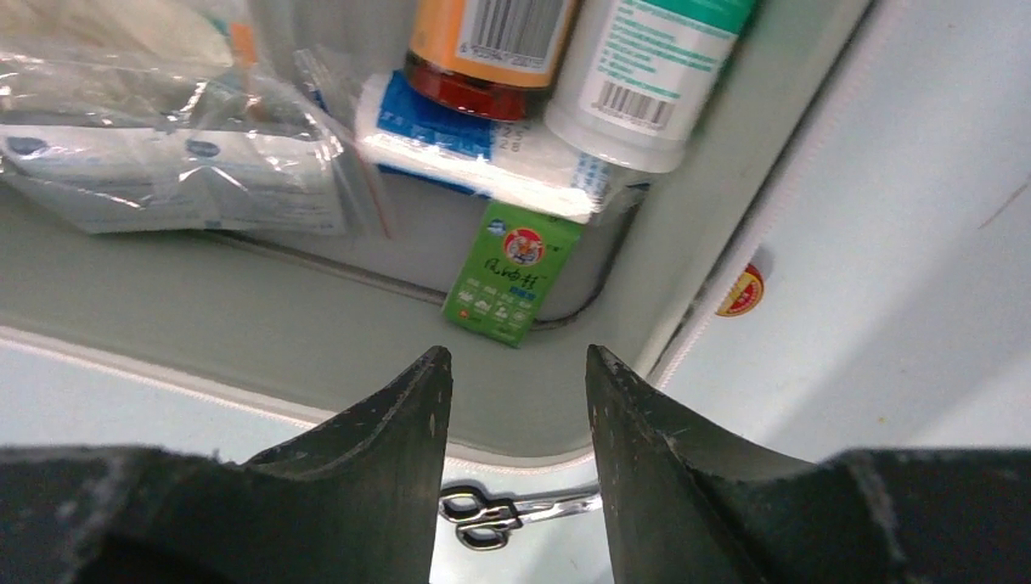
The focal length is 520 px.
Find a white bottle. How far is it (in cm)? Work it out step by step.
Pixel: (658, 73)
Edges: (572, 42), (710, 91)
Span in the image = √((710 − 572)² + (91 − 42)²) = 146 px
Actual span ≈ 4.1 cm
Distance from the camera = focal length × actual span ÷ span in the image = 520 × 4.1 ÷ 146 = 14.6 cm
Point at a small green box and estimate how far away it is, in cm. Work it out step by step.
Pixel: (512, 270)
Edges: (470, 253), (551, 289)
Span in the image = √((551 − 470)² + (289 − 253)²) = 89 px
Actual span ≈ 3.4 cm
Distance from the camera = focal length × actual span ÷ span in the image = 520 × 3.4 ÷ 89 = 19.9 cm
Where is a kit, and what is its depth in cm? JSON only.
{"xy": [572, 377], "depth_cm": 20.3}
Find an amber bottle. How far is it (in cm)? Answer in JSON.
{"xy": [493, 43], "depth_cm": 13.7}
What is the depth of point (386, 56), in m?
0.175
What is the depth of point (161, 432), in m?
0.316
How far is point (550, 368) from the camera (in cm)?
21.1
